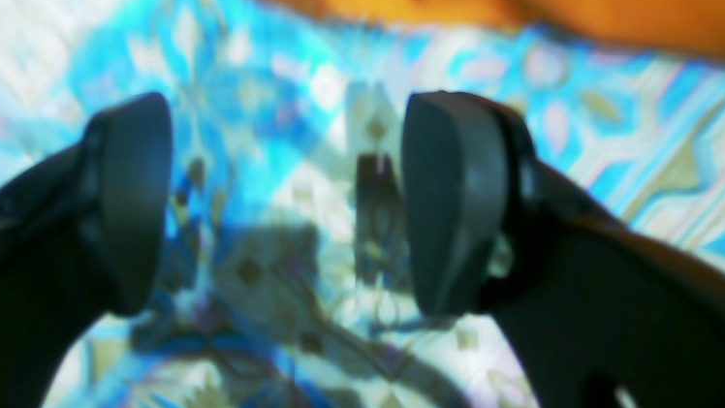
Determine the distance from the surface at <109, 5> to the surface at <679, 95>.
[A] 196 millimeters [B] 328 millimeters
A
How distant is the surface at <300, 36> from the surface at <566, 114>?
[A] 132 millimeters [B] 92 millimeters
B
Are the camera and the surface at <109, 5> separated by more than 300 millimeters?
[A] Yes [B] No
B
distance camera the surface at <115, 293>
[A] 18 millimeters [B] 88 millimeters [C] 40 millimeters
B
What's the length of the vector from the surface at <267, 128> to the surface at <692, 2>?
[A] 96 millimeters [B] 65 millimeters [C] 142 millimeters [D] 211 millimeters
C
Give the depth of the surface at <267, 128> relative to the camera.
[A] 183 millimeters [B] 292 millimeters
A
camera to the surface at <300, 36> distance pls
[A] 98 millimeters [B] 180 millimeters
B
